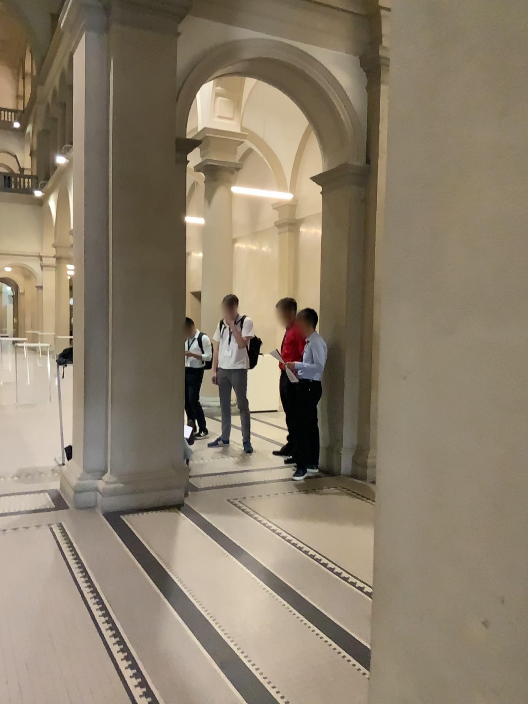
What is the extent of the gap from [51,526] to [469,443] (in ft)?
13.4

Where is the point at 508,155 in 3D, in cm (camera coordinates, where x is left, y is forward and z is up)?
(-46, 119, 37)

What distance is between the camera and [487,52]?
1.23 metres

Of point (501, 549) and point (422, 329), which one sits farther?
point (422, 329)

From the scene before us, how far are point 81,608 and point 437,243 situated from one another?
289 centimetres

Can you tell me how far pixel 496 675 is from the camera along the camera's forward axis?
1209 mm

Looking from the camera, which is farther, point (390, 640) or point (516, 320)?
point (390, 640)

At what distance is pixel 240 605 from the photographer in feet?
11.2

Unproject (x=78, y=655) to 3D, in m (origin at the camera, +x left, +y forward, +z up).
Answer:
(0.85, 2.90, -1.40)

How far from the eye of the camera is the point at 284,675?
8.95 feet

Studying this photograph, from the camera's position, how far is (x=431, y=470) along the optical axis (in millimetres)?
1395

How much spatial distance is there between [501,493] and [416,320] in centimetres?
44

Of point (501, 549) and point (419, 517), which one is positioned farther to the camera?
point (419, 517)

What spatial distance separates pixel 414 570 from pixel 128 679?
5.91 ft

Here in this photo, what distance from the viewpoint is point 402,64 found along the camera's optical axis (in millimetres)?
1495

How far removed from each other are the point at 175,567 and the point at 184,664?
1.15 m

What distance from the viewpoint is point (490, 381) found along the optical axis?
1236 millimetres

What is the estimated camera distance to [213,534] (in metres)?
4.59

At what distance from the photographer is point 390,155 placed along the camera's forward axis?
1.53m

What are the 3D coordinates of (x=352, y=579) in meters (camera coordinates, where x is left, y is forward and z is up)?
(-0.53, 3.77, -1.36)

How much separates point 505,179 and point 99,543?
12.8 feet
